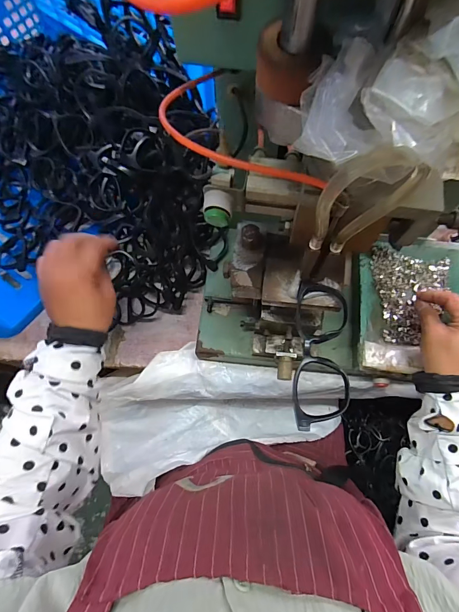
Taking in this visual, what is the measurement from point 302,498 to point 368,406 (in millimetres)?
544

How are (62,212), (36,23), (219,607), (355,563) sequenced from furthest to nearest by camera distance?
(36,23) → (62,212) → (355,563) → (219,607)

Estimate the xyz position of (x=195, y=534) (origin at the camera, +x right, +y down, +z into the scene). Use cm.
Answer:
(-2.4, 16.7, 23.1)

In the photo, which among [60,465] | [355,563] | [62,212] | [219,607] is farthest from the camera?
[62,212]

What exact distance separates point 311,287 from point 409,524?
30.0cm

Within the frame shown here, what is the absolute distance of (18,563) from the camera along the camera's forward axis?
0.242 metres

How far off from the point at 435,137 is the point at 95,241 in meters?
0.317

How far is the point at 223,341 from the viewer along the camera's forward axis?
0.449m

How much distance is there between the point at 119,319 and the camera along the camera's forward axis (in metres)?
0.497

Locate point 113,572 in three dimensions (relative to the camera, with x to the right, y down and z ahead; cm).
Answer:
(-7.8, 17.9, 21.4)

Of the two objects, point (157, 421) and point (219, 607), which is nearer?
point (219, 607)

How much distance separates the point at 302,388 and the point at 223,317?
0.510 feet

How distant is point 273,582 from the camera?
20.4cm

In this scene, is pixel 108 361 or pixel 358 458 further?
pixel 358 458

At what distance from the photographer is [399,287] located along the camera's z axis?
451 millimetres

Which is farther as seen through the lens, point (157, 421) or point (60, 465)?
point (157, 421)

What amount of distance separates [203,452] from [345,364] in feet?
0.777

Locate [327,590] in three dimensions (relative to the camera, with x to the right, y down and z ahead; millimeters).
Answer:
(65, 189, 201)

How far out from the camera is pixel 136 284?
1.600ft

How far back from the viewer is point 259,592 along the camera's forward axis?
20.0 centimetres

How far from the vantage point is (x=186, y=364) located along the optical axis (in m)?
0.470

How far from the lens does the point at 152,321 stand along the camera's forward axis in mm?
506

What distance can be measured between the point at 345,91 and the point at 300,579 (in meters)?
0.282
